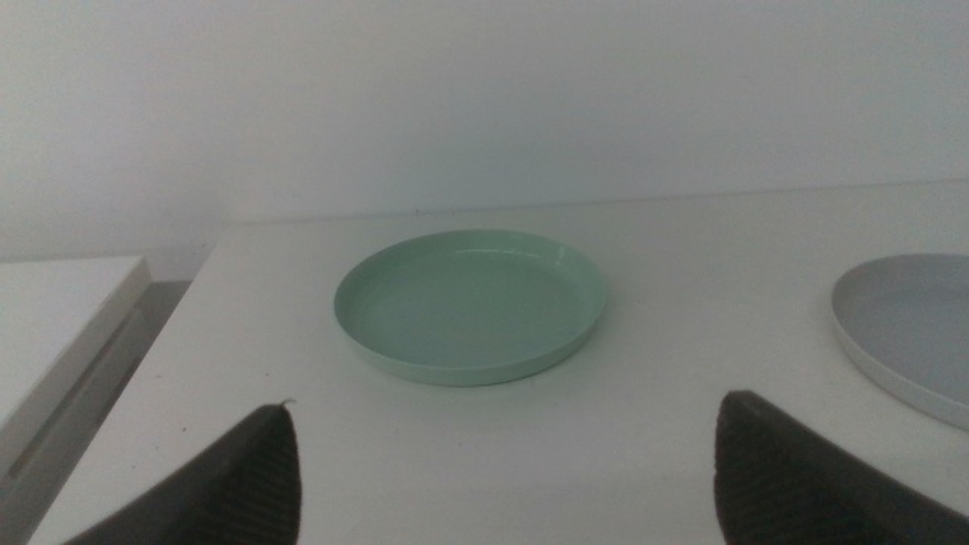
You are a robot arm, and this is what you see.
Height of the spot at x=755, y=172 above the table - 0.8 inches
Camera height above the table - 10.0 inches
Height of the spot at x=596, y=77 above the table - 4.5 inches
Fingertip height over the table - 6.7 inches
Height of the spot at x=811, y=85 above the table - 3.8 inches
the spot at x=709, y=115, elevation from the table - 3.0 inches
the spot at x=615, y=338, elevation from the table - 0.0 inches
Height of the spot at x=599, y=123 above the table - 3.0 inches
